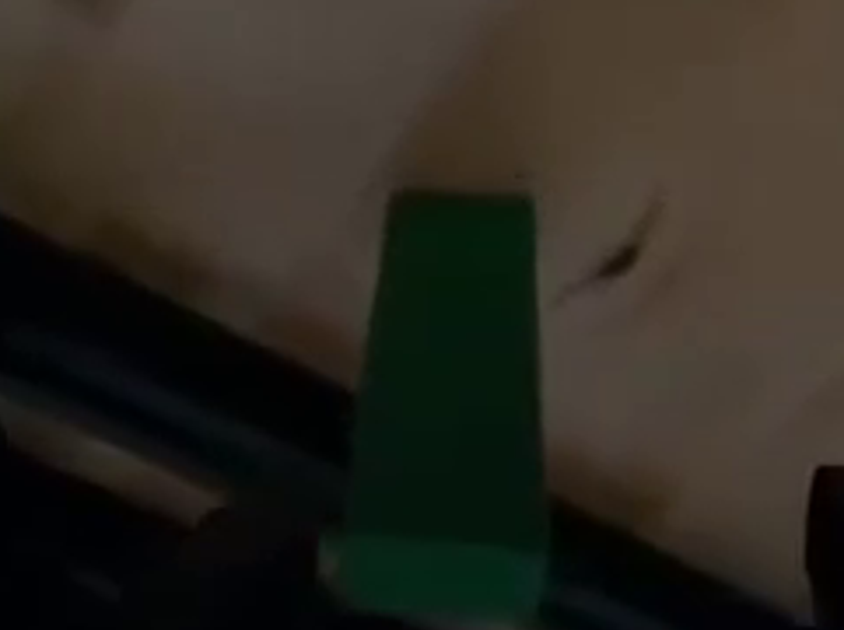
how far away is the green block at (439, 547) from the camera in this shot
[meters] 0.130 meters
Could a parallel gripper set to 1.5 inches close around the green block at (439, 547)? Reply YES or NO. YES
